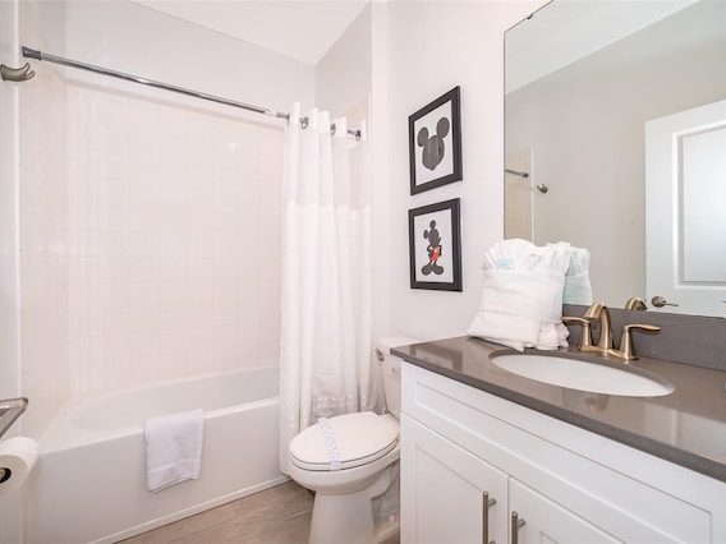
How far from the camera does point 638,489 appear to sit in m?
0.53

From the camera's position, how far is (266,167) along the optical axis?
2453 mm

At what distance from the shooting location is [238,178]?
2.35m

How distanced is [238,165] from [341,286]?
4.04ft

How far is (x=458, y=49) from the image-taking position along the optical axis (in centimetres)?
148

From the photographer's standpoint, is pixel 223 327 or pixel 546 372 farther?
pixel 223 327

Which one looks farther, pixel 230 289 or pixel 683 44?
pixel 230 289

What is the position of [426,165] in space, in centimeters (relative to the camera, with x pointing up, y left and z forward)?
(52, -31, 163)

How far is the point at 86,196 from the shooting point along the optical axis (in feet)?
6.25

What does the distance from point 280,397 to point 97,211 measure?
1.50m

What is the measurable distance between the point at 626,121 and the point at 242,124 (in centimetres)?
222

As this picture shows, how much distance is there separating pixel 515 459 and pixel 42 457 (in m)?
1.66

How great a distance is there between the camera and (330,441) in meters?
1.30

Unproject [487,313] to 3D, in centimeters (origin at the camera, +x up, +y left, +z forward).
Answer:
(-14, -42, 112)

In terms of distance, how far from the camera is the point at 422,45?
5.48 ft

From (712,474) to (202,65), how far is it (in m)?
2.84

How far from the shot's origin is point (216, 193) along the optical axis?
2.28 m

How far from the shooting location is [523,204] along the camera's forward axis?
1.24 meters

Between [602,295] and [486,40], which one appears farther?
[486,40]

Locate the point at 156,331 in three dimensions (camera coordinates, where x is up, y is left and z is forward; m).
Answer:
(-0.37, 1.29, 2.11)

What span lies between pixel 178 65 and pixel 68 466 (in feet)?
7.31

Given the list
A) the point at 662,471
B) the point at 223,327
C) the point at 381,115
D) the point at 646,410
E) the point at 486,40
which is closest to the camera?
the point at 662,471

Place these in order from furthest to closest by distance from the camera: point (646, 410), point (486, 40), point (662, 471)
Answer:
point (486, 40) > point (646, 410) > point (662, 471)
